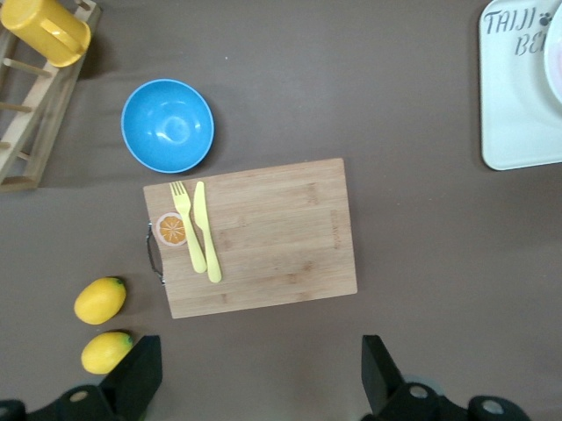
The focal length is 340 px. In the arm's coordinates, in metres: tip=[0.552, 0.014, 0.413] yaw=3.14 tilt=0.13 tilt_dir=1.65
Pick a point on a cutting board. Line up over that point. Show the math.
Cutting board: pixel (279, 218)
Going straight down, the gripper lands at: (274, 198)
Error right in the picture ≈ 0.007 m
Error up in the picture ≈ -0.035 m
Picture right, in the arm's axes = (cos(yaw), sin(yaw)) = (cos(3.14), sin(3.14)) = (-1.000, 0.002)
Picture up, in the arm's axes = (-sin(yaw), cos(yaw)) = (-0.002, -1.000)
Move = error right * picture right + error up * picture up = 0.007 * (-1.000, 0.002) + (-0.035) * (-0.002, -1.000) = (-0.007, 0.035) m
Target = tip + move = (0.552, 0.014) + (-0.007, 0.035) = (0.545, 0.049) m
Length of the move = sqrt((-0.007)^2 + 0.035^2) = 0.036 m
Lined up to begin with (within 0.02 m)? 0.036 >= 0.02, so no
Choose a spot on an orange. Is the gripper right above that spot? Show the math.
Orange: pixel (170, 231)
Going straight down, the gripper lands at: (274, 198)
Error right in the picture ≈ -0.174 m
Error up in the picture ≈ -0.052 m
Picture right, in the arm's axes = (cos(yaw), sin(yaw)) = (cos(3.14), sin(3.14)) = (-1.000, 0.002)
Picture up, in the arm's axes = (-sin(yaw), cos(yaw)) = (-0.002, -1.000)
Move = error right * picture right + error up * picture up = -0.174 * (-1.000, 0.002) + (-0.052) * (-0.002, -1.000) = (0.174, 0.052) m
Target = tip + move = (0.552, 0.014) + (0.174, 0.052) = (0.726, 0.066) m
Length of the move = sqrt(0.174^2 + 0.052^2) = 0.182 m
Lined up (within 0.02 m)? 0.182 >= 0.02, so no
